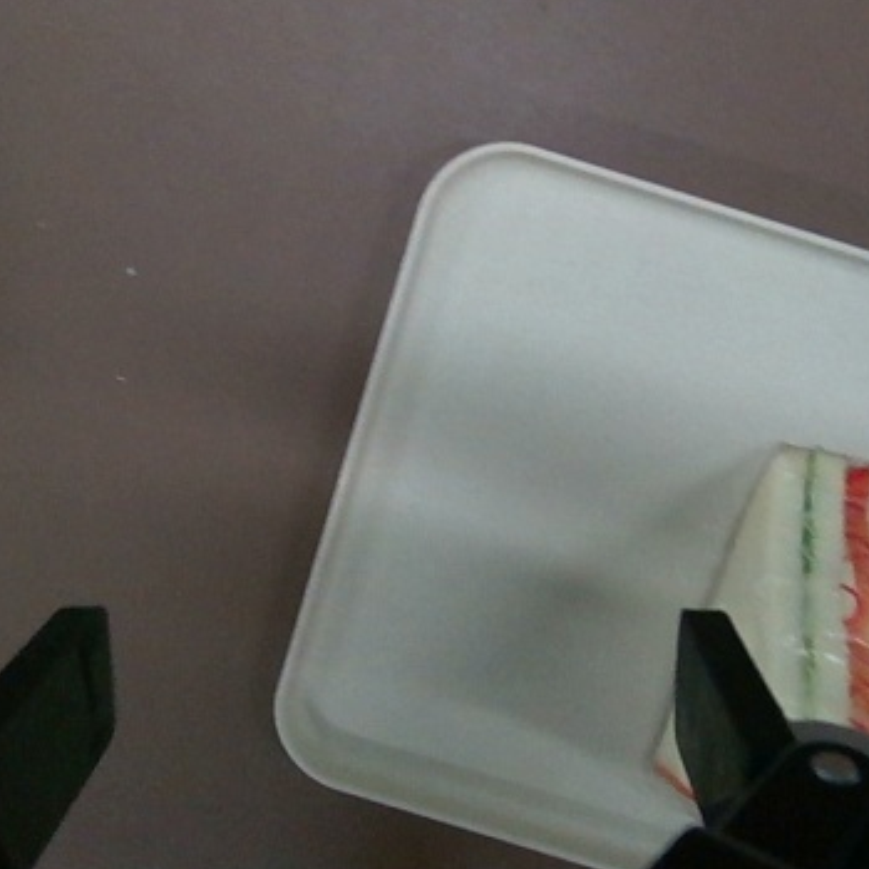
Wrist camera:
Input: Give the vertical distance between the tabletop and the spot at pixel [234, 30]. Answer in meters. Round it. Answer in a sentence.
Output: Its height is 0.00 m.
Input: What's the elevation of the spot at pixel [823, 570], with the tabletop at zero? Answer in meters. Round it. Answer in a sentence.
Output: Its height is 0.04 m.
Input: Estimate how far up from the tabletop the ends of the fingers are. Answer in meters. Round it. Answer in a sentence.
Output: The tips are 0.21 m up.
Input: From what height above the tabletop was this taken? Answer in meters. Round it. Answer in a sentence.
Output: It's 0.37 m up.
